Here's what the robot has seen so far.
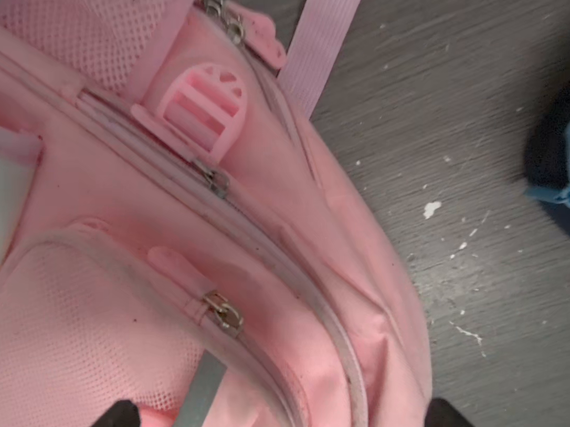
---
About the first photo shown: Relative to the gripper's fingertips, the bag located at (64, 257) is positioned 7.9 cm left, 1.6 cm up and 5.4 cm forward.
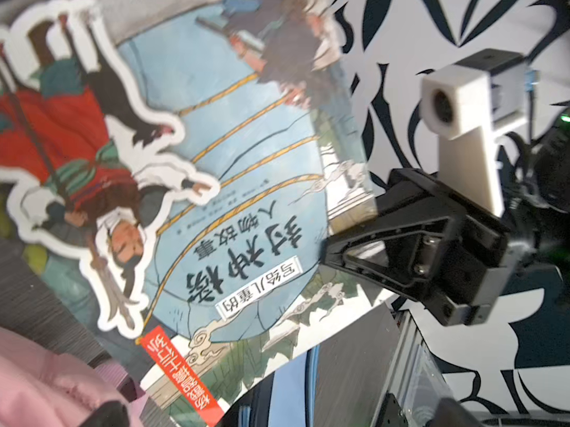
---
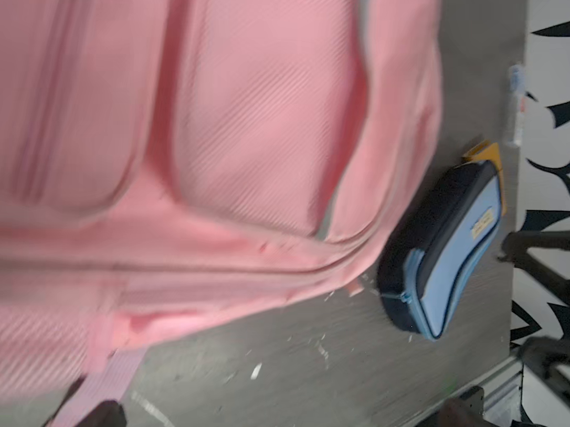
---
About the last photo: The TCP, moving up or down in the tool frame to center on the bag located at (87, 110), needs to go 6.3 cm up.
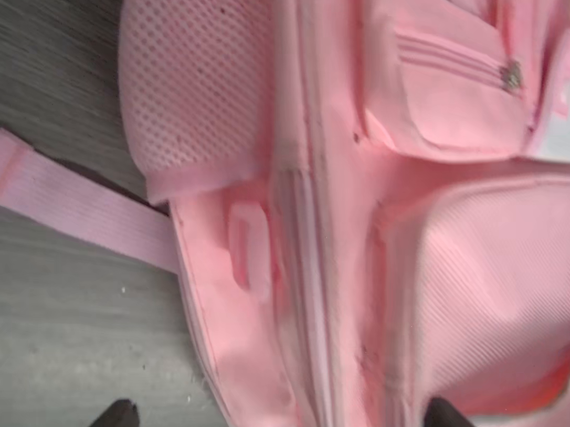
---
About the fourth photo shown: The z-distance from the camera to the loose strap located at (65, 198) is 16.2 cm.
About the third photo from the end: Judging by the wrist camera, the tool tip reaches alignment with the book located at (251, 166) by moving up.
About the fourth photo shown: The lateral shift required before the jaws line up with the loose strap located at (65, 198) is 9.5 cm left.
